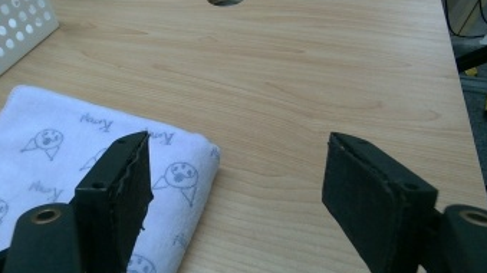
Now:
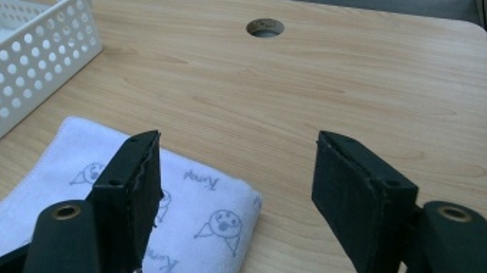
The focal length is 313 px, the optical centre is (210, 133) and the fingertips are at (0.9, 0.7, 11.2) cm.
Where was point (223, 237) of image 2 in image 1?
[179, 188]
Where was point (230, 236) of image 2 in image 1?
[186, 186]
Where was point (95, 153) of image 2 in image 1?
[48, 118]
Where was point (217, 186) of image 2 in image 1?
[173, 139]
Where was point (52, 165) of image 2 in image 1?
[1, 135]
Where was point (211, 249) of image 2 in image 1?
[167, 200]
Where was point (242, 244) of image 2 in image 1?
[199, 195]
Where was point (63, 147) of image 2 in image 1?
[14, 116]
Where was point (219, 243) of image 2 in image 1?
[174, 194]
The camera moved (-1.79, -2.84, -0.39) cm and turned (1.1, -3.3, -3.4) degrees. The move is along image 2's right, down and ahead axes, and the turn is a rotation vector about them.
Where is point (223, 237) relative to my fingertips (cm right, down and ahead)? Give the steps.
Same point in image 1: (179, 188)
Lens distortion: small
Corrected for the turn = (179, 188) rotated by (-1.1, 3.3, 3.4) degrees = (194, 193)
Shift in y = 193 - 237 = -44 px
Pixels from centre = 193 - 133 = 60 px
Depth = (focal length * move down - pixels from centre * move ahead) / shift = (313 * (-2.84) - 60 * (-0.39)) / (-44) = (-888.92 - (-23.4)) / (-44) = -865.52 / (-44) = 19.7 cm
Right of the camera = (x - centre x) * depth / focal length = (223 - 210) * 19.7 / 313 = 0.8 cm
Down from the camera = (y - centre y) * depth / focal length = (237 - 133) * 19.7 / 313 = 6.5 cm
Offset = (right, down, depth) - fingertips = (0.8, 6.5, 19.7) - (0.9, 0.7, 11.2) = (-0.1, 5.8, 8.5) cm
Would closing now pinch that exact spot? no
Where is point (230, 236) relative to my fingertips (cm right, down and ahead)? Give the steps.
Same point in image 1: (186, 186)
Lens distortion: small
Corrected for the turn = (186, 186) rotated by (-1.1, 3.3, 3.4) degrees = (201, 191)
Shift in y = 191 - 236 = -45 px
Pixels from centre = 191 - 133 = 58 px
Depth = (focal length * move down - pixels from centre * move ahead) / shift = (313 * (-2.84) - 58 * (-0.39)) / (-45) = (-888.92 - (-22.62)) / (-45) = -866.3 / (-45) = 19.3 cm
Right of the camera = (x - centre x) * depth / focal length = (230 - 210) * 19.3 / 313 = 1.2 cm
Down from the camera = (y - centre y) * depth / focal length = (236 - 133) * 19.3 / 313 = 6.4 cm
Offset = (right, down, depth) - fingertips = (1.2, 6.4, 19.3) - (0.9, 0.7, 11.2) = (0.3, 5.7, 8.1) cm
Would closing now pinch that exact spot? no
